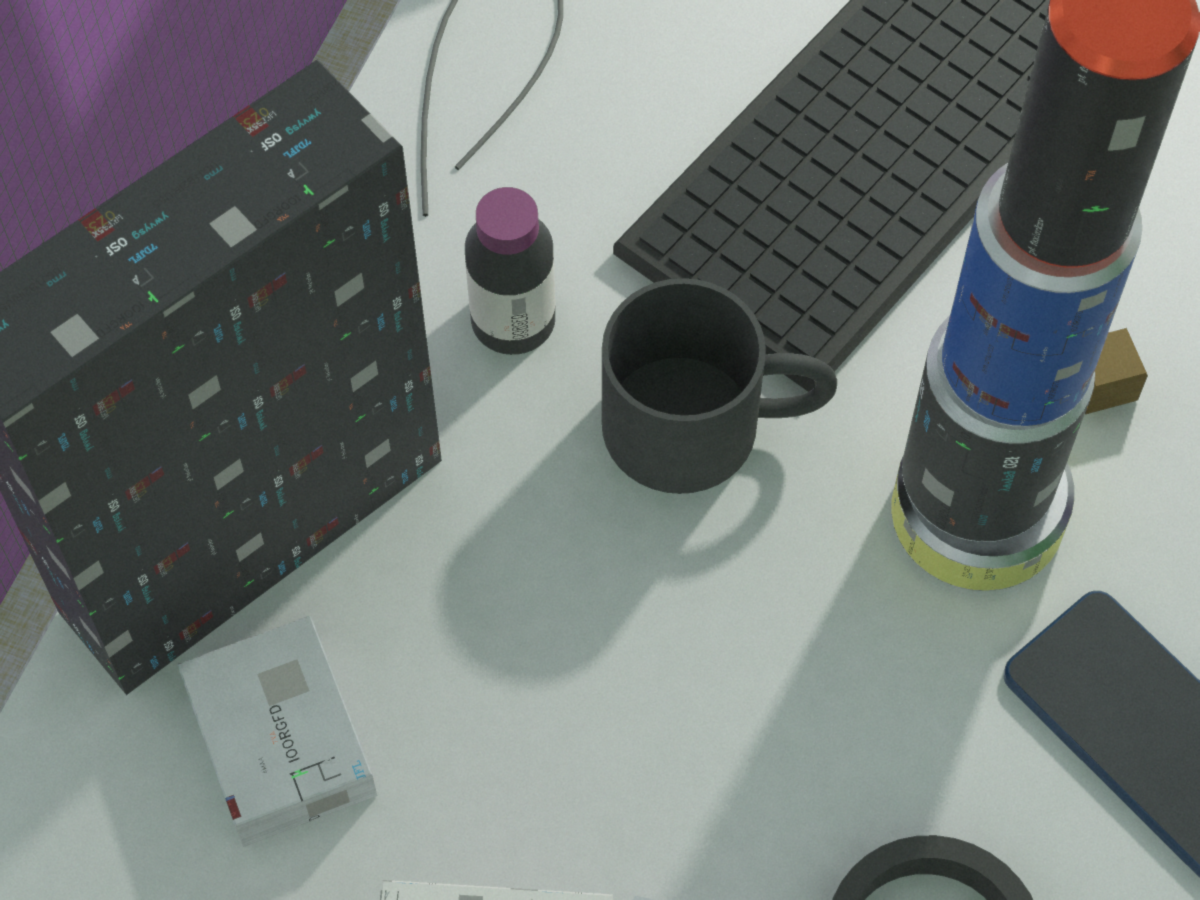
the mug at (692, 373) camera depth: 127 cm
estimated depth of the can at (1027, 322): 101 cm
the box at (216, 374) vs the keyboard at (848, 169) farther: the keyboard
